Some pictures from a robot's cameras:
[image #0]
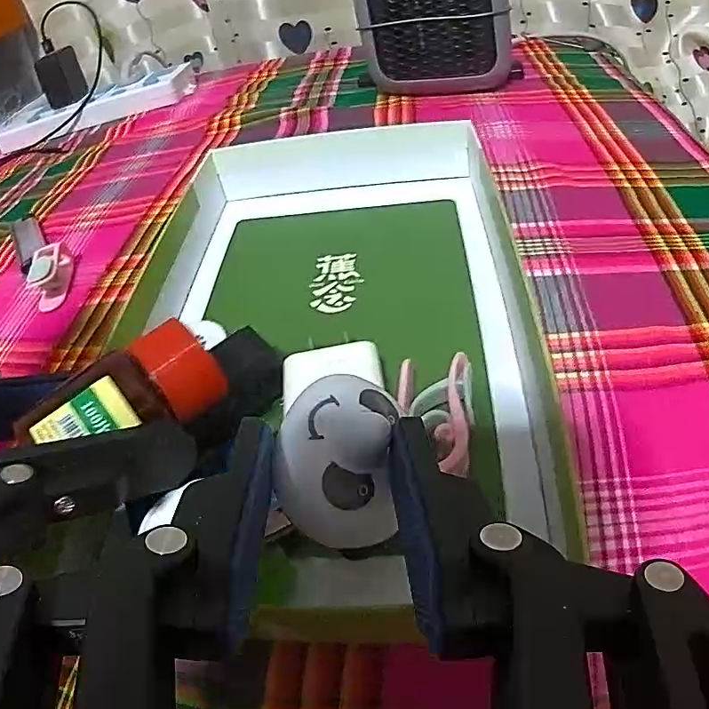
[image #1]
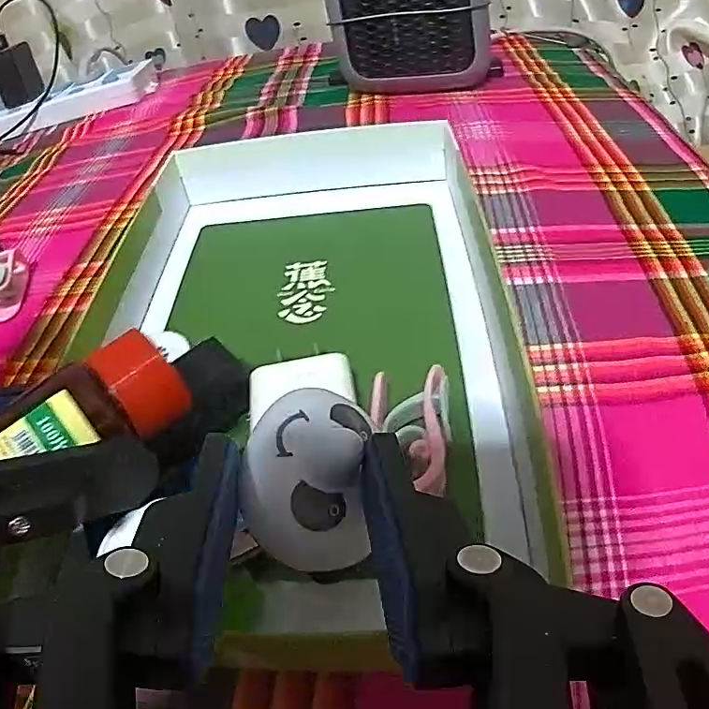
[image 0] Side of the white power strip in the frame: left.
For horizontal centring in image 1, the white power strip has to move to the right.
